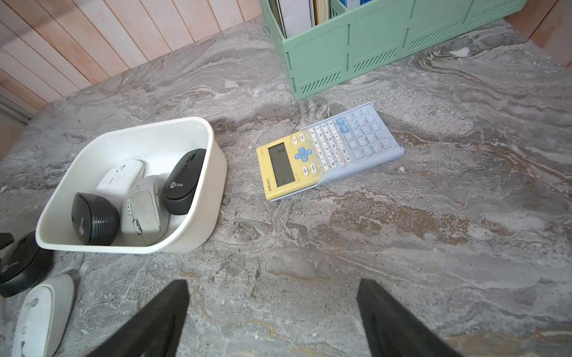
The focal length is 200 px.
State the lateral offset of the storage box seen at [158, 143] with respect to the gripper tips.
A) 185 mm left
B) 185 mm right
A)
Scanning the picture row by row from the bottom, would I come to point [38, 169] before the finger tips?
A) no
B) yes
A)
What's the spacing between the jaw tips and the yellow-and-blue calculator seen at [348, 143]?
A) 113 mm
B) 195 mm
B)
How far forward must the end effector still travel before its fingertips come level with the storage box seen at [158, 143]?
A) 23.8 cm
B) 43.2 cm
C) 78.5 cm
A)
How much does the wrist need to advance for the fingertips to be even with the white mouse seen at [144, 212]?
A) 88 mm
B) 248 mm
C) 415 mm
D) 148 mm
D)
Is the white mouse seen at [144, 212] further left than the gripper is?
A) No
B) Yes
B)
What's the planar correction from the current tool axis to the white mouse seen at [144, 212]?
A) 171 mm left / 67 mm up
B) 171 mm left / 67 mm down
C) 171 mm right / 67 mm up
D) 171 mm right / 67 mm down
B)
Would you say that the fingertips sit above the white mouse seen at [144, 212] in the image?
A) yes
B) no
B)
